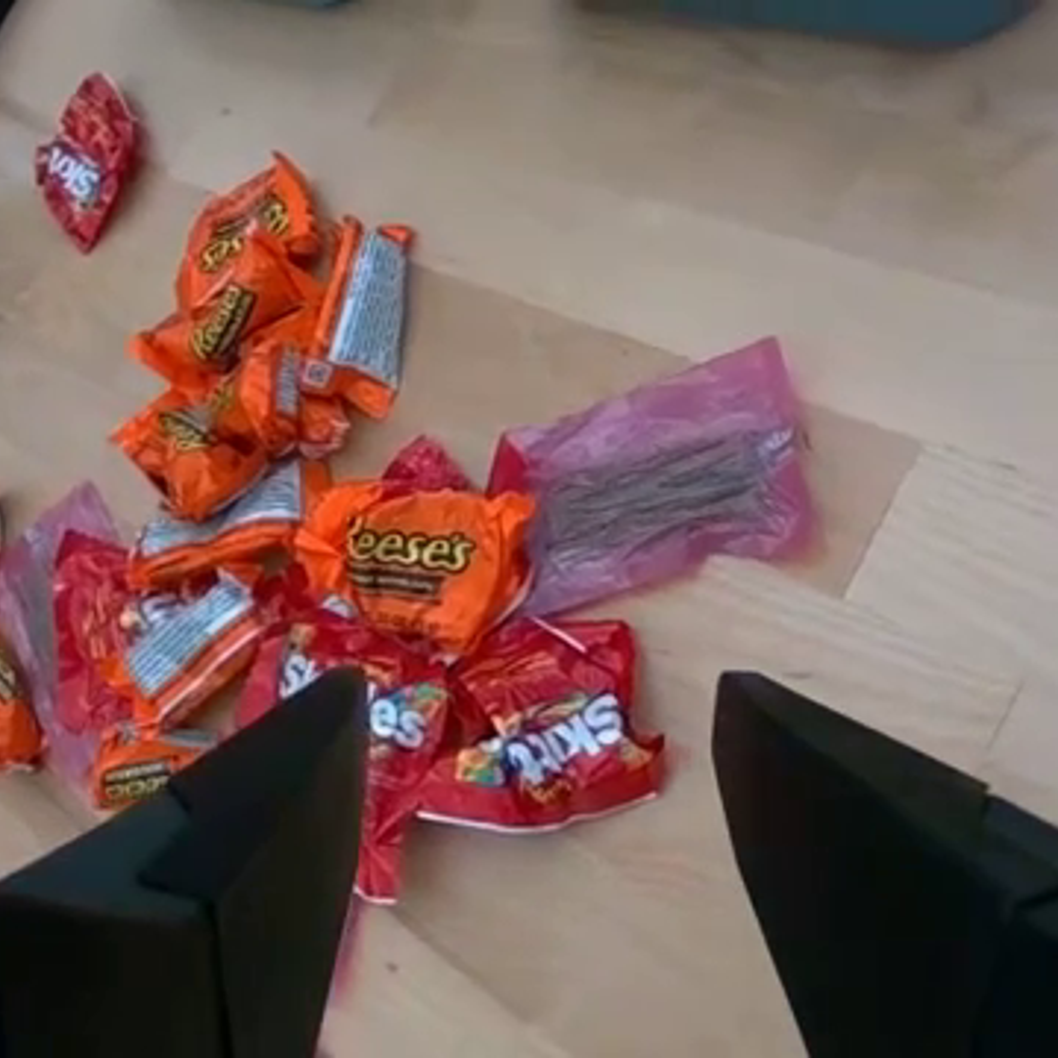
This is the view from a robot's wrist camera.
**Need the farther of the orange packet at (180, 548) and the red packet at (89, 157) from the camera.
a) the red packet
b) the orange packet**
a)

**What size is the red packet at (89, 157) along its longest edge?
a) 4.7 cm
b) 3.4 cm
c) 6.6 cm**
c)

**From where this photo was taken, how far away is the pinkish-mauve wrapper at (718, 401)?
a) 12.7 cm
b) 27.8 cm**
b)

